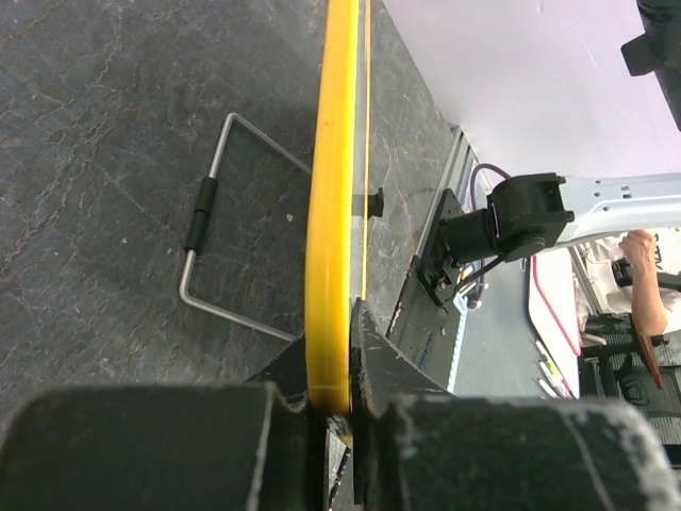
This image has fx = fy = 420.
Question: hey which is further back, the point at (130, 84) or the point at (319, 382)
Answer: point at (130, 84)

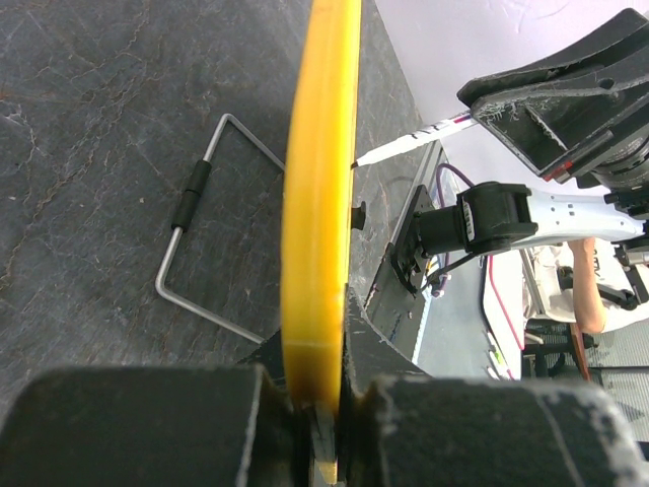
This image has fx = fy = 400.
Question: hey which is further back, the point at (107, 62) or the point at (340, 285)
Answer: point at (107, 62)

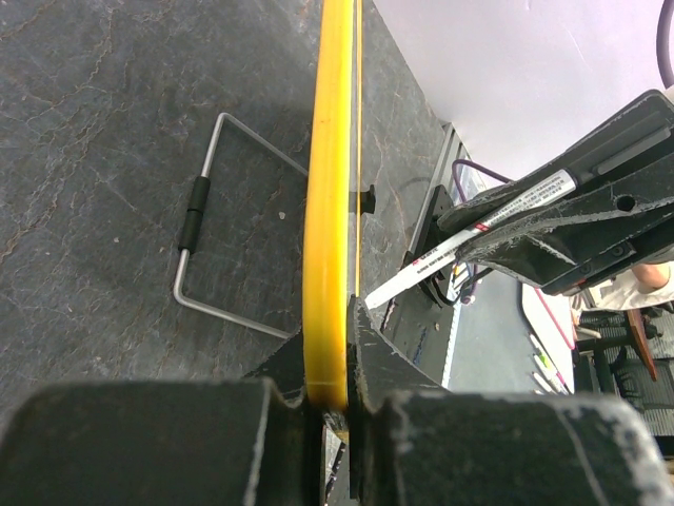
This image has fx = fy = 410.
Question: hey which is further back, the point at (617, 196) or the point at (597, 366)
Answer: point at (597, 366)

